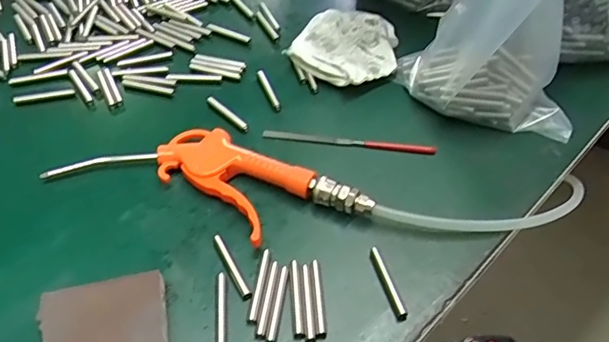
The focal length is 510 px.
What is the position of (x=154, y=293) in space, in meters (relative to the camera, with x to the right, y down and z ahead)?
(-0.104, 0.085, 0.357)

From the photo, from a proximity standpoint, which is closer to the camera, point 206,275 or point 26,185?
point 206,275

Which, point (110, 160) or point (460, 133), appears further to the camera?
point (460, 133)

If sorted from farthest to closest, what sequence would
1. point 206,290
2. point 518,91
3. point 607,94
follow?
point 607,94 → point 518,91 → point 206,290

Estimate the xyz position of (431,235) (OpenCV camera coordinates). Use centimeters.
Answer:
(10.1, 5.1, 40.7)

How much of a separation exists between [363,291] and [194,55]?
12.91 inches

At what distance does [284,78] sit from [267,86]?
0.023 m

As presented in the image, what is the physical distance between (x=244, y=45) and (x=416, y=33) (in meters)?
0.206

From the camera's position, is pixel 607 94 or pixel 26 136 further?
pixel 607 94

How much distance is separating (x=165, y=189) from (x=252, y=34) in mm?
237

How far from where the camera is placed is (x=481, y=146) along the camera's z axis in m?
0.497

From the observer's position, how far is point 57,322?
0.340 m

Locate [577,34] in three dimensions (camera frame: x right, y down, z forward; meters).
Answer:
(0.276, -0.138, 0.518)

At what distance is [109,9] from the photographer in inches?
24.66

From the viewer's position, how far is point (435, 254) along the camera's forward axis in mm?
402

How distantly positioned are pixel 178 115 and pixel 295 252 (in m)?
0.199

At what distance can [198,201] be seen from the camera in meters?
0.440

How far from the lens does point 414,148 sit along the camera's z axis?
464 millimetres

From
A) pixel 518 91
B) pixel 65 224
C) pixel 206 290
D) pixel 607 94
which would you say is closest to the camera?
pixel 206 290

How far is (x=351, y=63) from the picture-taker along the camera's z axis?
0.524 meters

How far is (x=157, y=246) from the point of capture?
408mm

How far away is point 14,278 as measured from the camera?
38.7cm

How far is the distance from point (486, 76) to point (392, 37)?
4.67 inches
